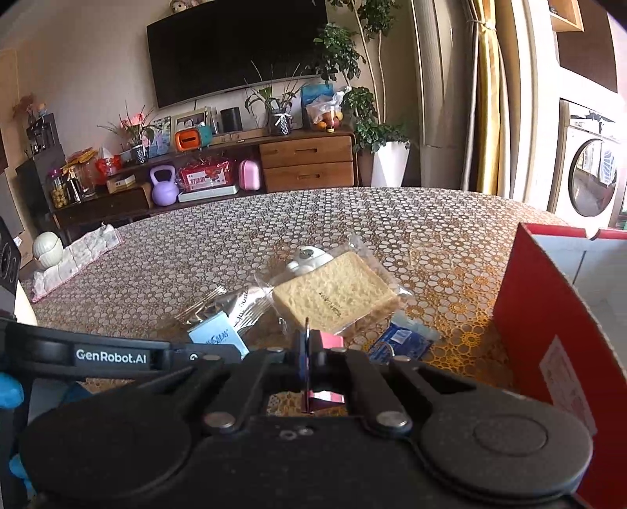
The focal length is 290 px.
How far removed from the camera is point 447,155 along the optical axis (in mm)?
1308

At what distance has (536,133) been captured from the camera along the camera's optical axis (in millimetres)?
944

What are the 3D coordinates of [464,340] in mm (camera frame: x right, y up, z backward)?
(148, -70, -243)

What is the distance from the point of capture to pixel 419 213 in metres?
0.483

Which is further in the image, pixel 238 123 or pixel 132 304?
pixel 238 123

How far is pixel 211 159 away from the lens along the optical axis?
159.9 centimetres

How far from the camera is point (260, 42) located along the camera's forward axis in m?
1.329

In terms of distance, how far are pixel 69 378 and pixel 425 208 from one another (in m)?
0.541

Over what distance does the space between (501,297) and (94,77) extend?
2.681 meters

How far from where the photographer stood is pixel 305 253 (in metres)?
0.358

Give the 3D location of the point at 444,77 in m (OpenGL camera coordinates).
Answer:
(0.674, 0.933, -1.096)

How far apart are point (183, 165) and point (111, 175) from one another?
1.919 ft

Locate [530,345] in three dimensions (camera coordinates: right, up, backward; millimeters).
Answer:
(176, -62, -176)

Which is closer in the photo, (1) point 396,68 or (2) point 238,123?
(1) point 396,68

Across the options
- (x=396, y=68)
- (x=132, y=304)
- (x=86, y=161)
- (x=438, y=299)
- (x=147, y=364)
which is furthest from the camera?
(x=86, y=161)

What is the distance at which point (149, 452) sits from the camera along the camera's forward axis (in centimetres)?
4.2

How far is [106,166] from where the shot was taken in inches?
66.38

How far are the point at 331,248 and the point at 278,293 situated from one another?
0.163m

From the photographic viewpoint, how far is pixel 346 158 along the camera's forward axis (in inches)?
58.01

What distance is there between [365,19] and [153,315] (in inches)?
66.44

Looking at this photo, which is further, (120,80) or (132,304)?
(120,80)

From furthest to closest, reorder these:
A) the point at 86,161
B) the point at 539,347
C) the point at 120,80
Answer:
the point at 86,161, the point at 120,80, the point at 539,347

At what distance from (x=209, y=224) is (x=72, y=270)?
1.052 ft
